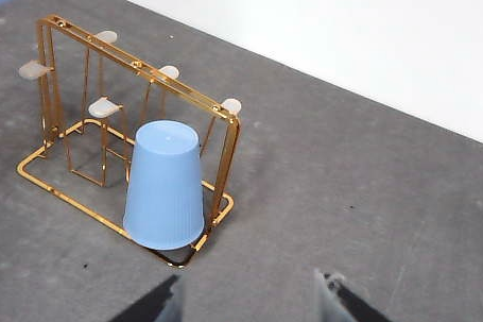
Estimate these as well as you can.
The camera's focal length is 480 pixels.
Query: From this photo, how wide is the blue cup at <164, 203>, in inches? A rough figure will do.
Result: around 3 inches
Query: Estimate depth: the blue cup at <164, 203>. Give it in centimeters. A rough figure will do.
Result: around 44 centimeters
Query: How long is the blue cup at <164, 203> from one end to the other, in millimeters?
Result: around 129 millimeters
